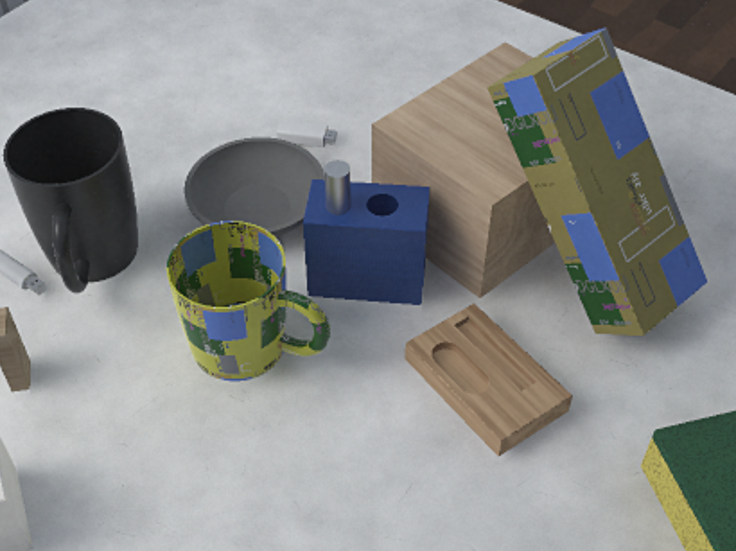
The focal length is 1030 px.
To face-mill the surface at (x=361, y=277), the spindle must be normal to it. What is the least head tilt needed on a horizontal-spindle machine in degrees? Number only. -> 0
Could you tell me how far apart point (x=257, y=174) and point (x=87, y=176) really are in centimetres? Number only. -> 16.2
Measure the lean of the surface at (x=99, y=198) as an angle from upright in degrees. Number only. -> 1
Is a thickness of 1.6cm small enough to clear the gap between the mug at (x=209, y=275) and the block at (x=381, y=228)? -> Yes.
